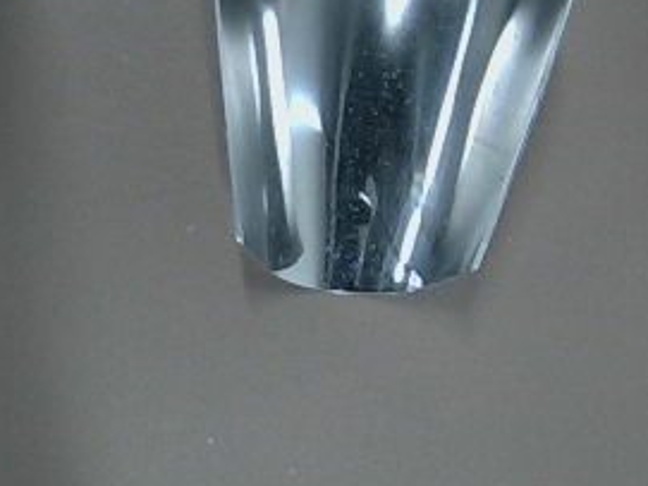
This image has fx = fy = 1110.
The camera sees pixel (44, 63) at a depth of 323 millimetres.
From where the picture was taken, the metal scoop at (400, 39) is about 307 millimetres away.
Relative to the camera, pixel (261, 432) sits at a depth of 334 millimetres.
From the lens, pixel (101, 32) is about 325 millimetres away.
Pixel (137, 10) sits 326 millimetres from the camera.
